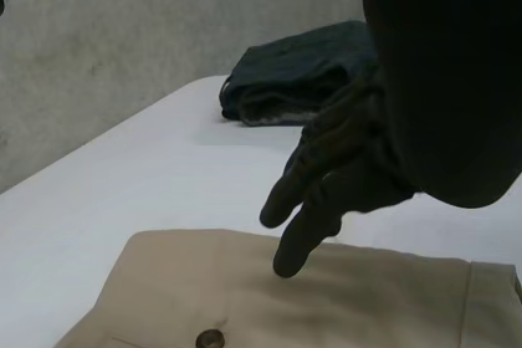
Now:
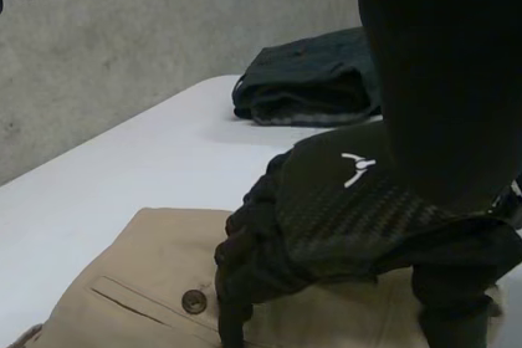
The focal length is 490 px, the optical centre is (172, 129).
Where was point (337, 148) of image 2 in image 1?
moved
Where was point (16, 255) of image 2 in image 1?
[9, 271]
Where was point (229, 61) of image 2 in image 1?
[214, 62]
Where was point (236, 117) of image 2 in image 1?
[224, 118]
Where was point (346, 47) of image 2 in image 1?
[331, 44]
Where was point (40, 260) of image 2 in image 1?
[33, 275]
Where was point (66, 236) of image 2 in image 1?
[58, 250]
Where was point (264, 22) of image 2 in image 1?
[248, 21]
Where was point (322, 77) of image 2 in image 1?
[308, 76]
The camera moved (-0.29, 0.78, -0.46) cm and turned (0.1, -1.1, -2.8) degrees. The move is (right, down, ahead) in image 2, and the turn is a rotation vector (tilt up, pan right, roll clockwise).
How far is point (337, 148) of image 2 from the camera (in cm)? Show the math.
Match in image 1: it moved, so can't triangulate
Depth by eye ~ 23.3 cm
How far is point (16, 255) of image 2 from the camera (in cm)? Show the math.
Match in image 1: (9, 271)
Lens distortion: small
With the camera's turn undone = (9, 271) rotated by (-0.1, 1.1, 2.8) degrees = (13, 263)
Shift in y = 263 - 255 = 8 px, too small to triangulate
Depth by eye ~ 49.6 cm
